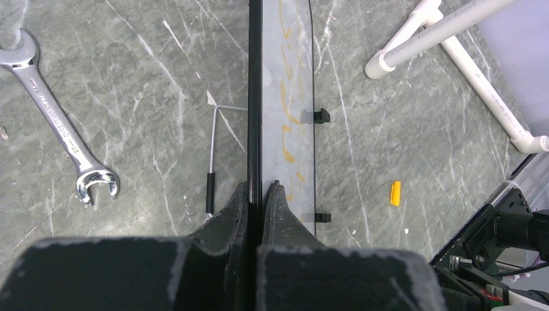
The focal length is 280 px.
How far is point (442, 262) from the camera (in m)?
0.49
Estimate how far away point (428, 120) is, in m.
0.52
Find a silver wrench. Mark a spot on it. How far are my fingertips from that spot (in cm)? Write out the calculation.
Where the fingertips would meet: at (262, 190), depth ~ 14.9 cm
Silver wrench: at (17, 59), depth ~ 31.3 cm
Ahead = object depth - fingertip depth = 31.3 - 14.9 = 16.4 cm
Right of the fingertips ~ -28.3 cm
Down from the fingertips ~ -12.7 cm
Distance = sqrt(ahead**2 + right**2 + down**2) = sqrt(16.4**2 + (-28.3)**2 + (-12.7)**2) = 35.1 cm
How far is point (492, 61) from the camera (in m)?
0.61
